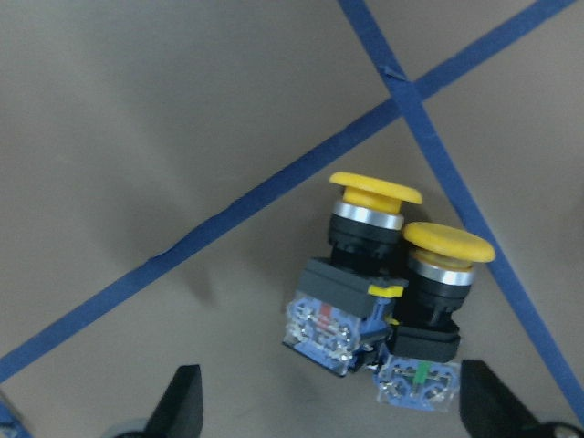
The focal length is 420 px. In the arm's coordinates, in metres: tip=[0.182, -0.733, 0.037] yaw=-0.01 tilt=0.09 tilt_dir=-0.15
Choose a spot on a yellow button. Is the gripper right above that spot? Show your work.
Yellow button: pixel (441, 239)
Spot straight below the gripper: (323, 359)
Offset right in the image ≈ 0.050 m
Offset up in the image ≈ 0.046 m
Image right, in the arm's axes = (cos(yaw), sin(yaw)) = (cos(-0.01), sin(-0.01)) = (1.000, -0.010)
Image up, in the arm's axes = (-sin(yaw), cos(yaw)) = (0.010, 1.000)
Move = offset right * image right + offset up * image up = 0.050 * (1.000, -0.010) + 0.046 * (0.010, 1.000) = (0.050, 0.045) m
Target = tip + move = (0.182, -0.733) + (0.050, 0.045) = (0.232, -0.688) m
Distance to move = sqrt(0.050^2 + 0.045^2) = 0.067 m
Lined up (within 0.02 m)? 0.067 >= 0.02, so no
